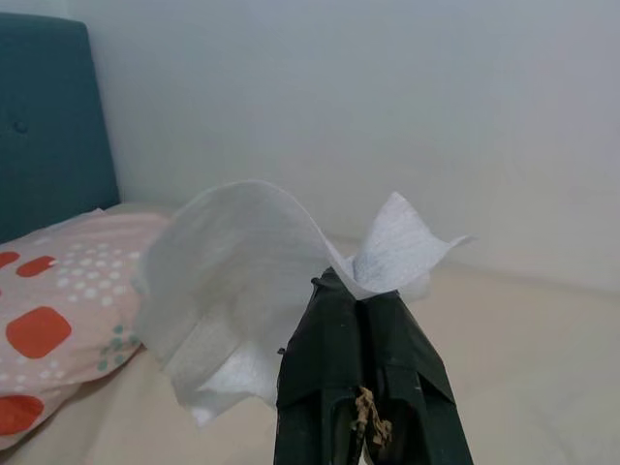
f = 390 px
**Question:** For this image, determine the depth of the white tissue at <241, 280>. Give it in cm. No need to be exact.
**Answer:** 13 centimetres.

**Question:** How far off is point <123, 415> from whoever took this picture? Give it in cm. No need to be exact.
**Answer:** 50 centimetres.

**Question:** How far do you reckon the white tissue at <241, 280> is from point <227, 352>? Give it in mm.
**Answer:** 26 millimetres.

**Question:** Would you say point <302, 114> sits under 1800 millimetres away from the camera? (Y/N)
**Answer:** Y.

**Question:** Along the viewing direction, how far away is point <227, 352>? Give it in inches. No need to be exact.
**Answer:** 5 inches.

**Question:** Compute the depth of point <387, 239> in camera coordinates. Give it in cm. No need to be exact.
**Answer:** 10 centimetres.

